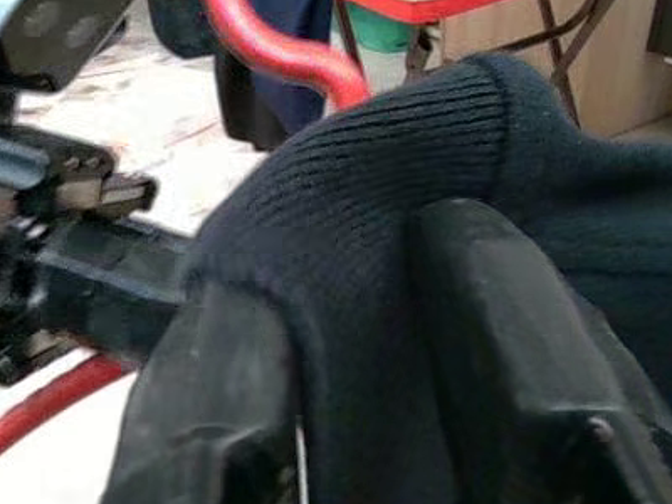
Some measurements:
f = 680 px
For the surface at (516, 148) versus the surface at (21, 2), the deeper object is the surface at (21, 2).
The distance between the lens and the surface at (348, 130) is 8.9 cm.
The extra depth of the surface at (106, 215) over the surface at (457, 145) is 7.3 cm.
